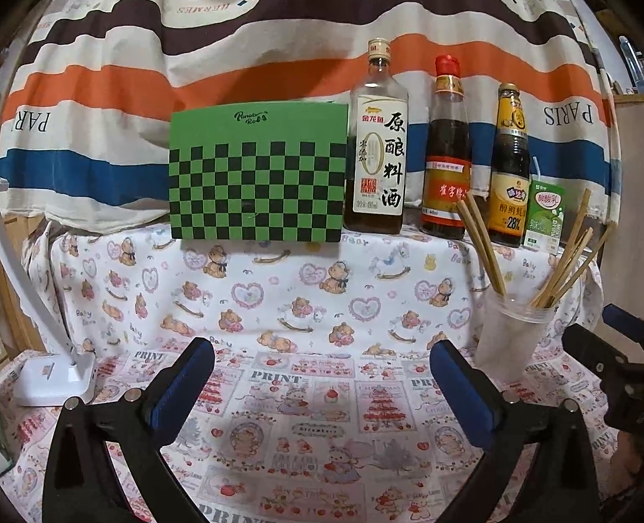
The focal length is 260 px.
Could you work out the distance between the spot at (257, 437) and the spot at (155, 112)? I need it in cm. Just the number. 37.9
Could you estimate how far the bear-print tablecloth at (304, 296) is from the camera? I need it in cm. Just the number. 28.0
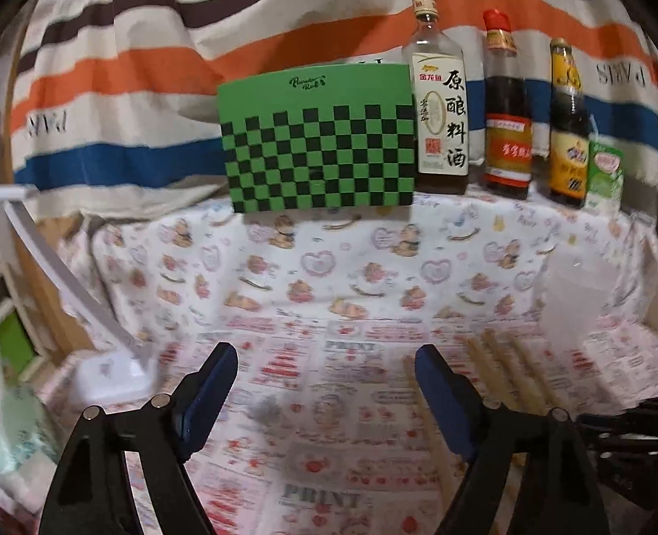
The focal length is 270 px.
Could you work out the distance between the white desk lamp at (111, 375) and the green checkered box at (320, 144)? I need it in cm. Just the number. 32.6
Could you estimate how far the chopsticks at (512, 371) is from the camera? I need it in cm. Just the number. 21.2
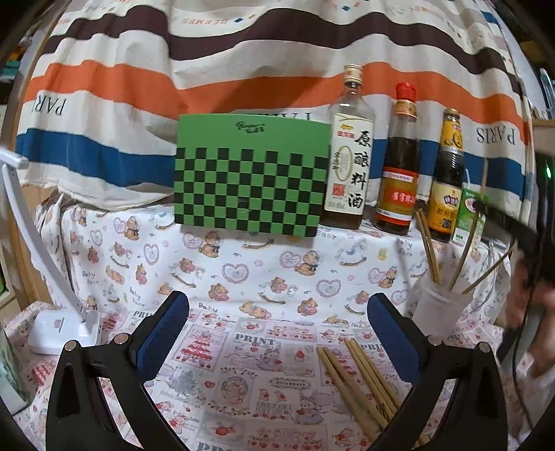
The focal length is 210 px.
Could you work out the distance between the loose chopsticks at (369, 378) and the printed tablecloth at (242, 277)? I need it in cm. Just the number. 21.4
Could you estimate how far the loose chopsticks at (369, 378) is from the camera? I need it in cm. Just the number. 19.3
